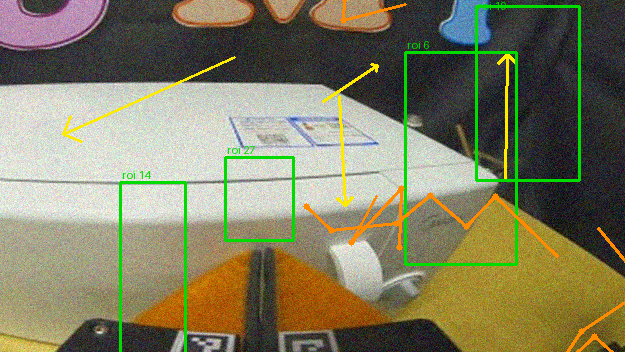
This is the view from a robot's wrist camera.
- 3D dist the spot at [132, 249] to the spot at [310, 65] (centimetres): 48.3
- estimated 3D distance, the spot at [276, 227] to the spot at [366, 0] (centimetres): 51.2
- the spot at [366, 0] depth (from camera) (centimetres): 49.6
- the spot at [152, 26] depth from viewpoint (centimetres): 40.5
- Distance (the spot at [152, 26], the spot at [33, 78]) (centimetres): 21.7
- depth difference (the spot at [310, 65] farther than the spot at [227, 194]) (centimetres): 39.7
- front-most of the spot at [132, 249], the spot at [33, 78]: spot at [132, 249]
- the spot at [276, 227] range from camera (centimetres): 13.9
